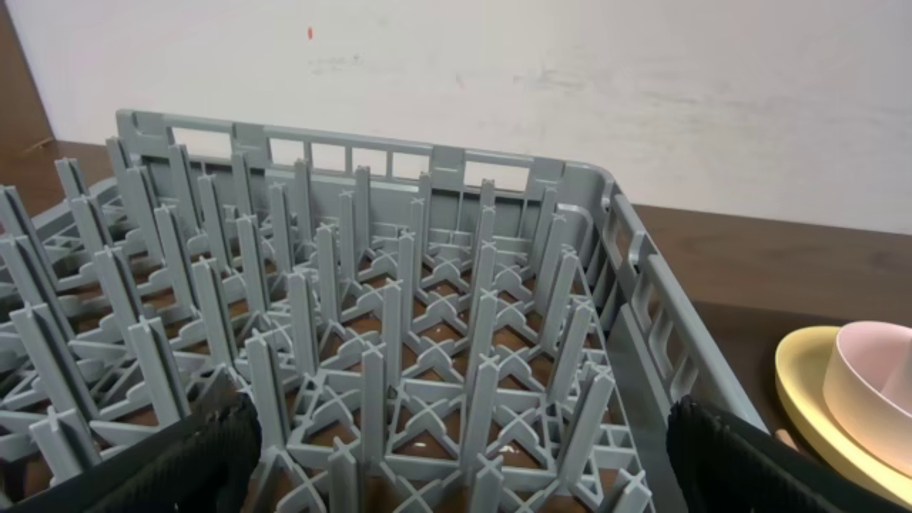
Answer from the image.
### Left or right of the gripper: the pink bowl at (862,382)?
right

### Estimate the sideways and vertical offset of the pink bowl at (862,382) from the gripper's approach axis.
25.7 cm right / 12.8 cm down

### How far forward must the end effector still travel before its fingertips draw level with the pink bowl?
15.7 cm

